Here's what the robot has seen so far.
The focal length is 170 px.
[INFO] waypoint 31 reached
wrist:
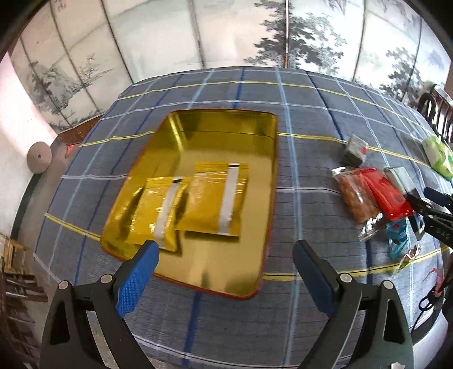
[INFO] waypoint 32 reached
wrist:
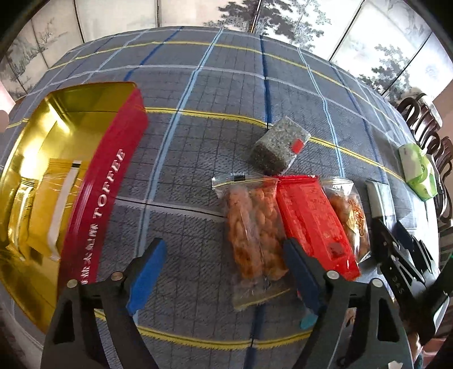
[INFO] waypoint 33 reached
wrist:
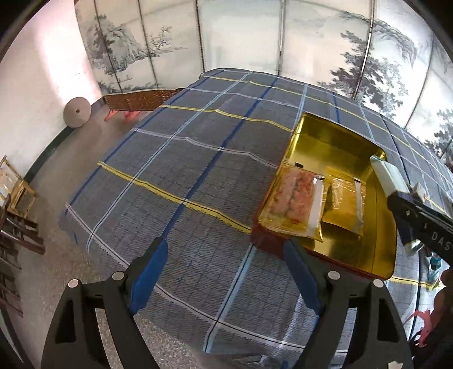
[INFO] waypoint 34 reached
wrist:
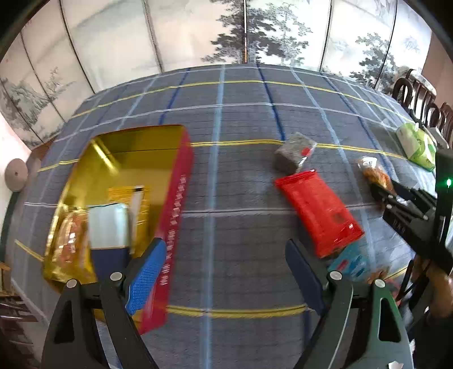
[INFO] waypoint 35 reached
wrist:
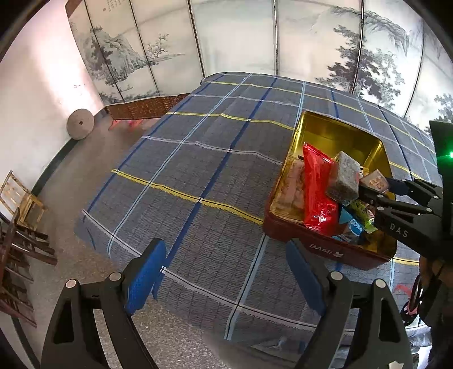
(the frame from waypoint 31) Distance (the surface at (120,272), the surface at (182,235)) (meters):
0.134
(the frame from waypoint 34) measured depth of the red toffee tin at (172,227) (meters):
0.165
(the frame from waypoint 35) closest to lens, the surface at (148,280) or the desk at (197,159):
surface at (148,280)
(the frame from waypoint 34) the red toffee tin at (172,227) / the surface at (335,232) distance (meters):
0.160
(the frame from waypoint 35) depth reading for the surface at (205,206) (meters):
0.239
